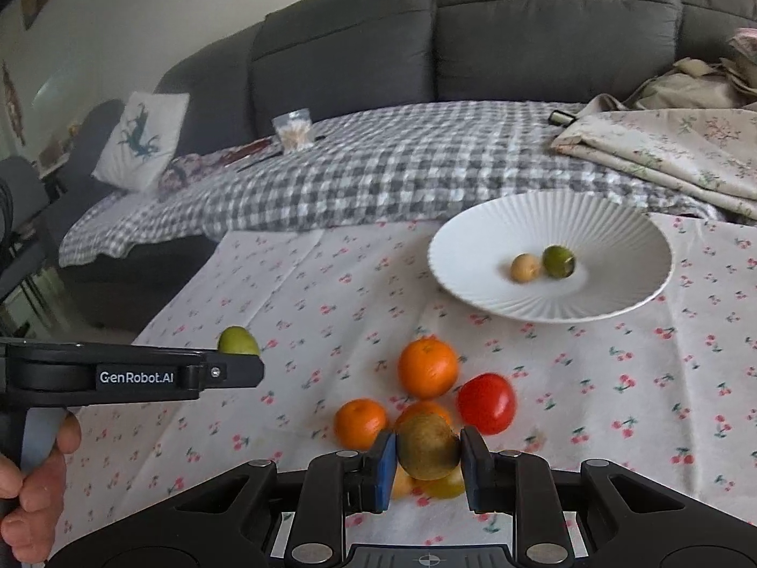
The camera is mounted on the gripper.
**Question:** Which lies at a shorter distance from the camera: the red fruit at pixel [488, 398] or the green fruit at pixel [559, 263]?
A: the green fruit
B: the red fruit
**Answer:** B

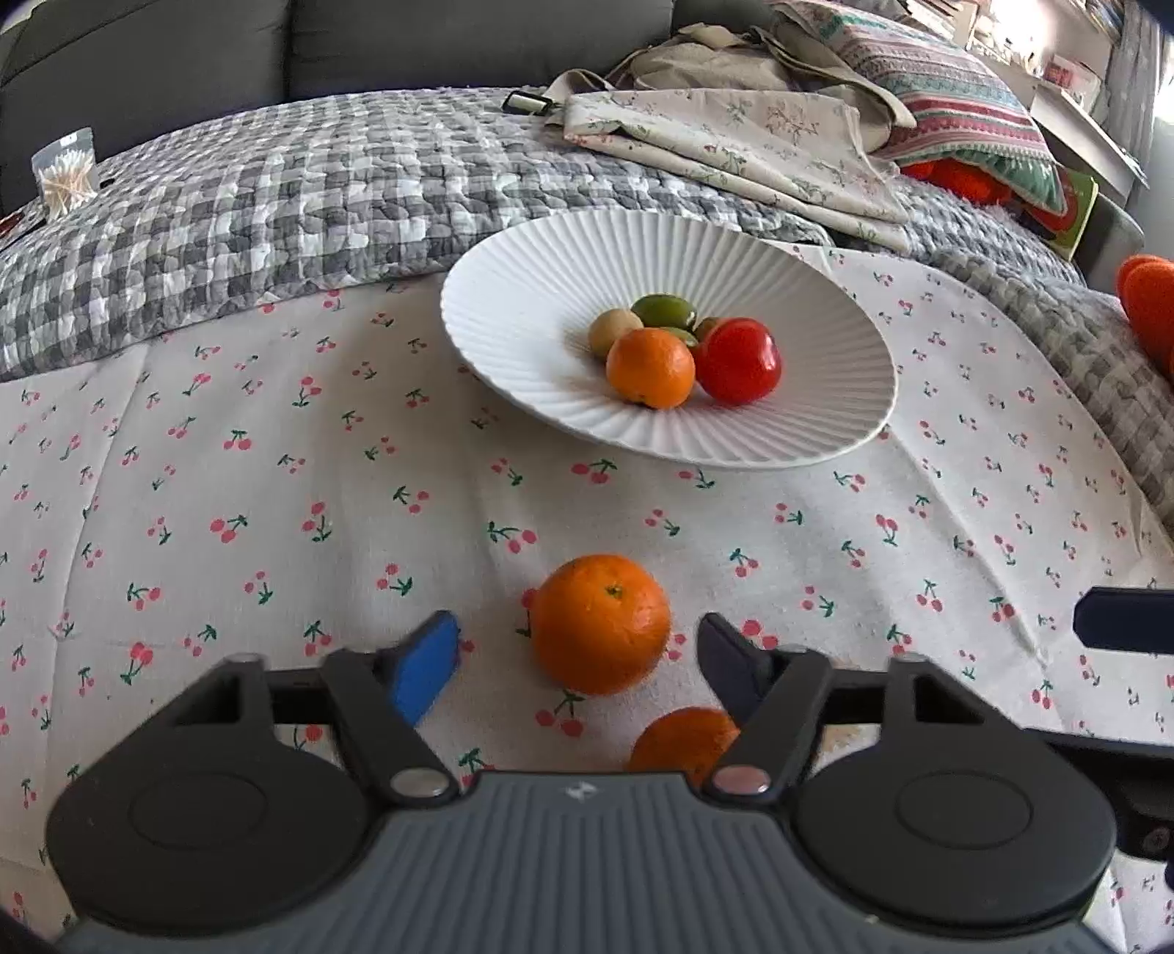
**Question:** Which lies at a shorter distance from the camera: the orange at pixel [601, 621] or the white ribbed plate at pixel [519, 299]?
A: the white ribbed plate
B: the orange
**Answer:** B

